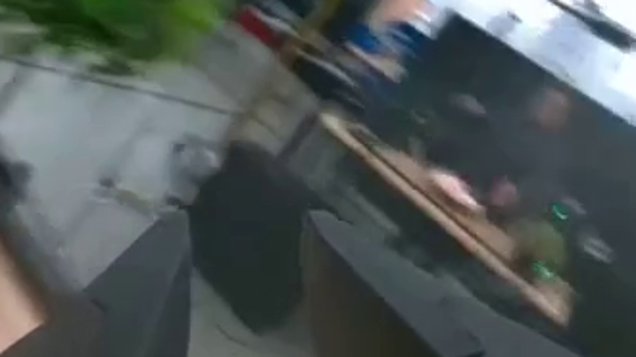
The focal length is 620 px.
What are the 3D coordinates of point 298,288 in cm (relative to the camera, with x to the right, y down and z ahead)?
(-9.1, 45.7, 268.1)

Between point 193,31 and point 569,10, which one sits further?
point 569,10

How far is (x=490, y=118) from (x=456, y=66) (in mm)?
354

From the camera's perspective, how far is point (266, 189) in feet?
8.797

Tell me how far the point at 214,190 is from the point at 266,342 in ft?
2.232

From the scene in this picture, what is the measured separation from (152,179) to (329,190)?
3.046 feet

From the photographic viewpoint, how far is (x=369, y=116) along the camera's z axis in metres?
3.804

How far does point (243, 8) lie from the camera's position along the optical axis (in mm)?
4269

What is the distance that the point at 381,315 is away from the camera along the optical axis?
0.078 metres

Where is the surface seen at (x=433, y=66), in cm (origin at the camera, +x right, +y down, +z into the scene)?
(65.2, -66.0, 377.4)

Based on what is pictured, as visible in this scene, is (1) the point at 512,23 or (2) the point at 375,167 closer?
(2) the point at 375,167

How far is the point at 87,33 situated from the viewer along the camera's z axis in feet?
1.544

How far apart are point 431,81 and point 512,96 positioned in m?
0.434

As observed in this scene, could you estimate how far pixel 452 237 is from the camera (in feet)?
9.526

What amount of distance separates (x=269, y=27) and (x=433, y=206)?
187.1 centimetres

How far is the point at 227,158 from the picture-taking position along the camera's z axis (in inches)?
107.49

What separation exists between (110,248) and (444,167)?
6.585ft

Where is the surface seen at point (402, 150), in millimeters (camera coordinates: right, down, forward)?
(462, -165, 3708)

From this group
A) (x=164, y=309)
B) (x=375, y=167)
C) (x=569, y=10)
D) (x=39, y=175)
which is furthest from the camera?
(x=569, y=10)

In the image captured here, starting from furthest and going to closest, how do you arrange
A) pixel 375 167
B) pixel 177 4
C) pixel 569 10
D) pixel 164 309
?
1. pixel 569 10
2. pixel 375 167
3. pixel 177 4
4. pixel 164 309

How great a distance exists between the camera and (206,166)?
354.3 centimetres

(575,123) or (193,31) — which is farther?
(575,123)

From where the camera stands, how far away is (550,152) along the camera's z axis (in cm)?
357.5
